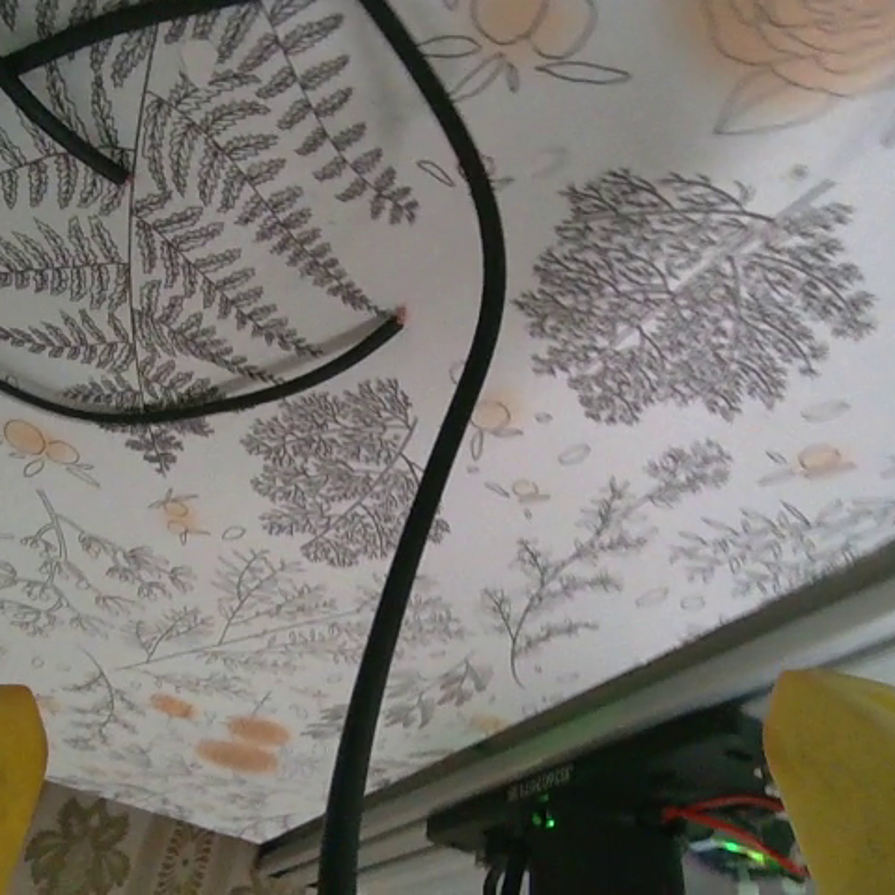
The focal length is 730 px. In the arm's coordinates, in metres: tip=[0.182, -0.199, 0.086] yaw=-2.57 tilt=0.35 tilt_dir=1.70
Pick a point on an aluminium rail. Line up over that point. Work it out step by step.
Aluminium rail: at (830, 625)
Where the gripper would land: (455, 351)
Offset right in the picture ≈ 0.109 m
Offset up in the picture ≈ -0.091 m
Picture right, in the arm's axes = (cos(yaw), sin(yaw)) = (cos(-2.57), sin(-2.57)) = (-0.841, -0.541)
Picture up, in the arm's axes = (-sin(yaw), cos(yaw)) = (0.541, -0.841)
Move = offset right · picture right + offset up · picture up = 0.109 · (-0.841, -0.541) + (-0.091) · (0.541, -0.841) = (-0.141, 0.018) m
New position = tip + move = (0.182, -0.199) + (-0.141, 0.018) = (0.041, -0.181) m
Length of the move = √((-0.141)² + 0.018²) = 0.142 m
Lined up before moving (within 0.02 m)? 0.142 ≥ 0.02, so no
